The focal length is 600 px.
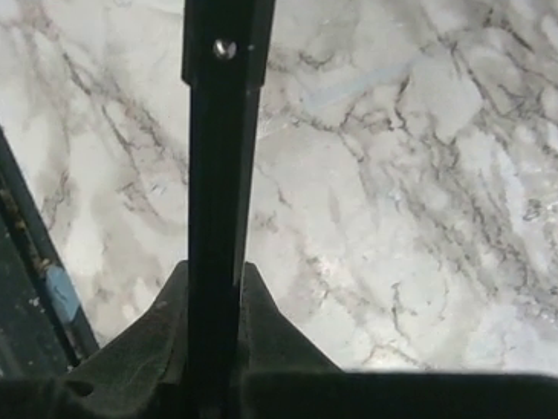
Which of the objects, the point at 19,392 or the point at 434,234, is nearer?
the point at 19,392

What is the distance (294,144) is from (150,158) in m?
0.090

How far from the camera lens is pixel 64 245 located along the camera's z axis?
386mm

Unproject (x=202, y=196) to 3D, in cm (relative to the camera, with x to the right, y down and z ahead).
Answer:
(-1.0, -0.2, 8.0)

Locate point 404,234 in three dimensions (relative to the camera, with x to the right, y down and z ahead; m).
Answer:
(0.067, 0.013, 0.329)

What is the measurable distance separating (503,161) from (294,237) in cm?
11.8

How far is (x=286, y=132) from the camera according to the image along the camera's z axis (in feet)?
1.098

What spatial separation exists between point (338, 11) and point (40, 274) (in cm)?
26.0

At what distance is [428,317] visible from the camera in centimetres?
33.5

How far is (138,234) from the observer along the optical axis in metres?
0.371

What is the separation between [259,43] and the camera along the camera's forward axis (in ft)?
0.228

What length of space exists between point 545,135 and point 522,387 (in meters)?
0.294

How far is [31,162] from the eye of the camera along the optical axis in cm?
38.2

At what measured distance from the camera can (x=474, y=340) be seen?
330 millimetres

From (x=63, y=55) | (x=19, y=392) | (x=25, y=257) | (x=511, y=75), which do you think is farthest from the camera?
(x=25, y=257)

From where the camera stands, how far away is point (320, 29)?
31.9cm

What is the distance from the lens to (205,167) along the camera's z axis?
7.7 cm

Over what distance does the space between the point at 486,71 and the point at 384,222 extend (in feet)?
0.306

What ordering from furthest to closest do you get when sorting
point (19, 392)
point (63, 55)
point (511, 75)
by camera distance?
1. point (63, 55)
2. point (511, 75)
3. point (19, 392)

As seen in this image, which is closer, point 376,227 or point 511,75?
point 511,75

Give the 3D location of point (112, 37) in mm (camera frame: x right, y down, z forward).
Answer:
(-100, -103, 350)

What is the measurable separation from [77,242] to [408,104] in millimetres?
223
